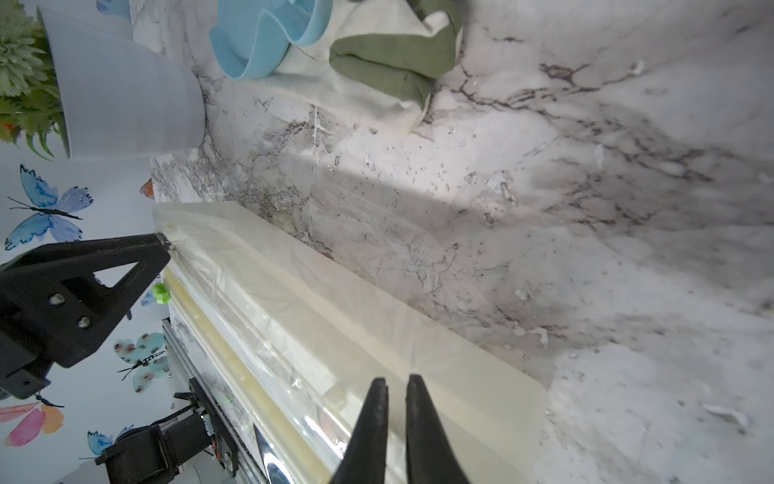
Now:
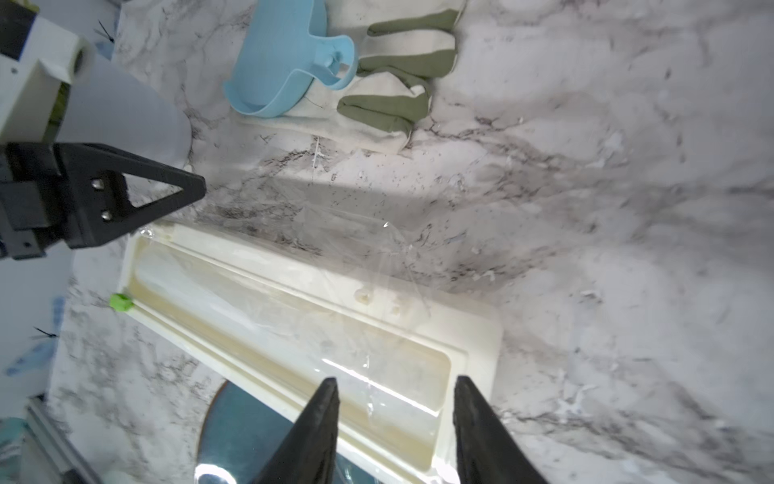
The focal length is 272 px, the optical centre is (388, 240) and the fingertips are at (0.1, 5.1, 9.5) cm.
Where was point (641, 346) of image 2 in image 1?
out of view
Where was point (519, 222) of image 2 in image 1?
[603, 267]
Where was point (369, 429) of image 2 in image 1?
out of view
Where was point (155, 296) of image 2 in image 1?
[183, 295]
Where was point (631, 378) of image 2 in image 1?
out of view
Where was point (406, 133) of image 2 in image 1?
[421, 102]
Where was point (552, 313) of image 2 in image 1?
[638, 417]
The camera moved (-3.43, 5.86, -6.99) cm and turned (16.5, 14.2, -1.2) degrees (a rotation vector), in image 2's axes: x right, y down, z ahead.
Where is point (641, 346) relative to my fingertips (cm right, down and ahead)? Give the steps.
Same point in image 1: out of view, so can't triangulate
Estimated depth ~ 16.1 cm
Right of the camera ~ 15.0 cm
Down from the camera ~ 5.9 cm
Offset = (right, down, depth) - fingertips = (15.0, 5.9, 16.1) - (0.1, 5.1, 9.5) = (14.9, 0.8, 6.6) cm
Is that point where the fingertips would close? no
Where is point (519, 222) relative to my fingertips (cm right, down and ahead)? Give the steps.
Same point in image 1: (603, 267)
Lens distortion: small
Corrected for the turn = (603, 267) rotated by (-16.5, -14.2, 1.2) degrees = (519, 344)
Shift in y = 344 - 222 = 122 px
Pixels from centre = 344 - 240 = 104 px
Depth = (focal length * move down - pixels from centre * move ahead) / shift = (272 * 5.86 - 104 * (-6.99)) / 122 = (1593.92 - (-726.96)) / 122 = 2320.88 / 122 = 19.0 cm
Right of the camera = (x - centre x) * depth / focal length = (519 - 388) * 19.0 / 272 = 9.2 cm
Down from the camera = (y - centre y) * depth / focal length = (222 - 240) * 19.0 / 272 = -1.3 cm
Offset = (right, down, depth) - fingertips = (9.2, -1.3, 19.0) - (0.1, 5.1, 9.5) = (9.1, -6.4, 9.5) cm
Is that point where the fingertips would close? no
